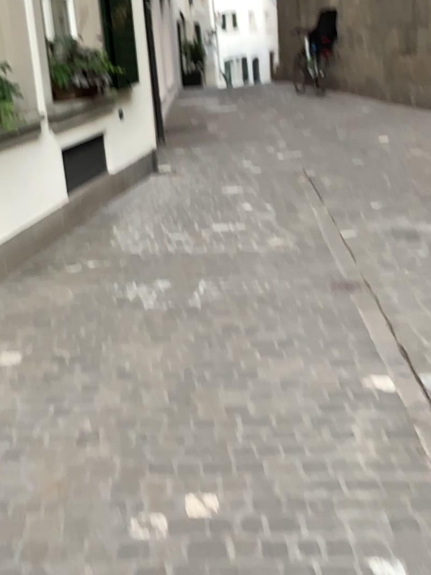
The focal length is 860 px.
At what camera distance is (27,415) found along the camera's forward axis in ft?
10.7

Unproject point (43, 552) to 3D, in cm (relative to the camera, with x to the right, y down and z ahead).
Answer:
(-48, 74, 242)

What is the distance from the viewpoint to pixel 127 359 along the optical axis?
379 centimetres

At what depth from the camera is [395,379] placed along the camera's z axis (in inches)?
139

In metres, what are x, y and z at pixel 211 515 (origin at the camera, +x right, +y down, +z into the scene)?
(-0.01, 0.68, 2.60)

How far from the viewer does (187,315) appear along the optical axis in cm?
431

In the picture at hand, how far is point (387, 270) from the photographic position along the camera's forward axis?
191 inches

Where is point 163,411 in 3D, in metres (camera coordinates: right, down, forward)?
(-0.20, 0.47, 3.29)

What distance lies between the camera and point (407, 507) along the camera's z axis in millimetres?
2636

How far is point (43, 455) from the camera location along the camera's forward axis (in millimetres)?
2961

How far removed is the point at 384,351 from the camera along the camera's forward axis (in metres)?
3.81

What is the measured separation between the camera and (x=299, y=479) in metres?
2.80
